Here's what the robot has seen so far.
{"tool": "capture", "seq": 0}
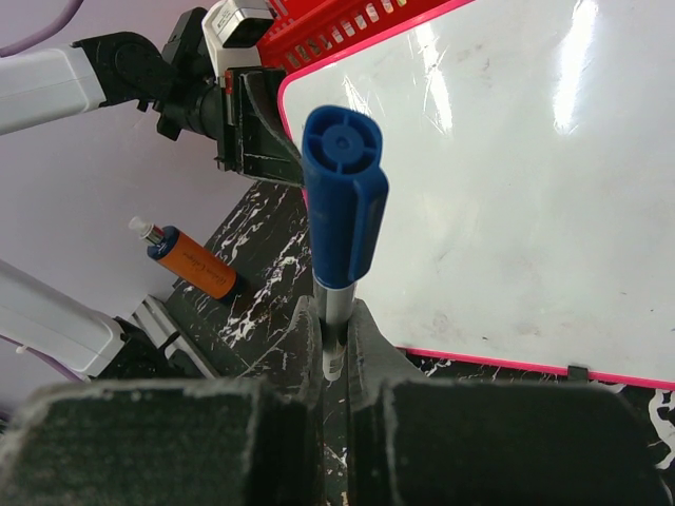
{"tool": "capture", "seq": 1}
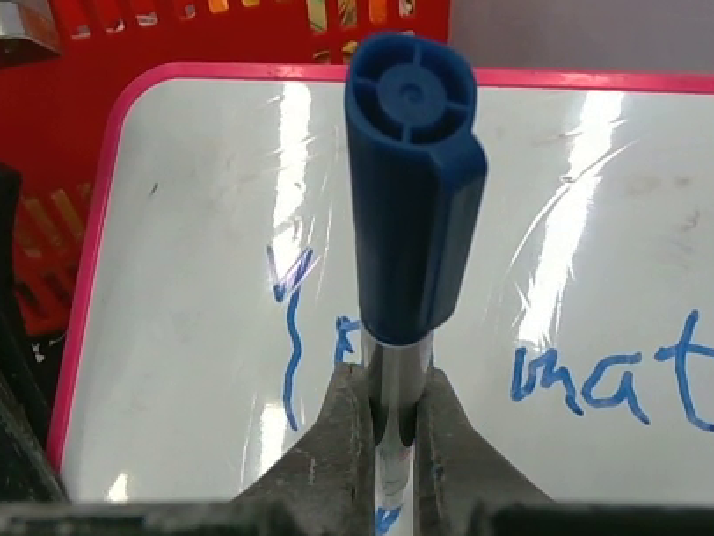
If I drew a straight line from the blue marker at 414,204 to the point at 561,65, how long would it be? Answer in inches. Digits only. 22.5
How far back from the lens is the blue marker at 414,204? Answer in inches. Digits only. 2.6
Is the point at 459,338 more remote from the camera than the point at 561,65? No
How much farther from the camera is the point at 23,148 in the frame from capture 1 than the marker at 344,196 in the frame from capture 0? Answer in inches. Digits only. 11.7
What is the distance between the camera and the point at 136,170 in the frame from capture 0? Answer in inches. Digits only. 28.2
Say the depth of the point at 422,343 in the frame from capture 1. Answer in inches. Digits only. 3.8
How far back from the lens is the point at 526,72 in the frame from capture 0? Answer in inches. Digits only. 10.1
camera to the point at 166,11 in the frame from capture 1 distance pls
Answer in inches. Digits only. 13.1
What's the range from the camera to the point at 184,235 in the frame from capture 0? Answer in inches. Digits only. 23.1
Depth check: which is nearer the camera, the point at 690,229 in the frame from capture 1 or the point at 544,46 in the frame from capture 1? point at 690,229 in the frame from capture 1
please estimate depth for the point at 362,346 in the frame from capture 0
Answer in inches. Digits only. 4.0
